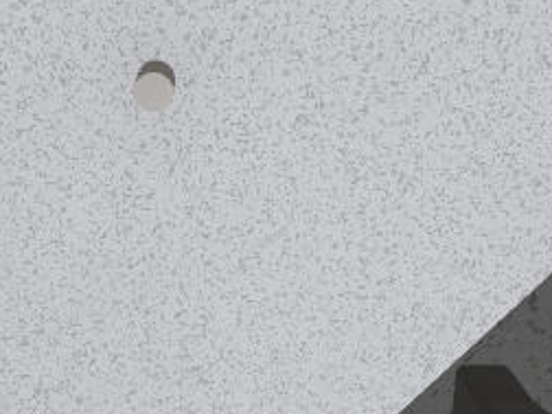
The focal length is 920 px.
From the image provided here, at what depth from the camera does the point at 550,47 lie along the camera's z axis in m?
0.400

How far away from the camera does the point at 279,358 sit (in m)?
0.438

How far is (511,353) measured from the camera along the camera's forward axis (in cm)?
44.8

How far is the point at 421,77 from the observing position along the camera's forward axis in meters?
0.399

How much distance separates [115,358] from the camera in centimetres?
43.1

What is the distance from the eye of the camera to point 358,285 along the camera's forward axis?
0.429m

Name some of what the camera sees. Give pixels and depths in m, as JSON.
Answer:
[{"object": "cap", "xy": [154, 86], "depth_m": 0.362}]

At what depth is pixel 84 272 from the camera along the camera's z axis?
41.6 centimetres

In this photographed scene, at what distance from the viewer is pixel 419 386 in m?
0.449
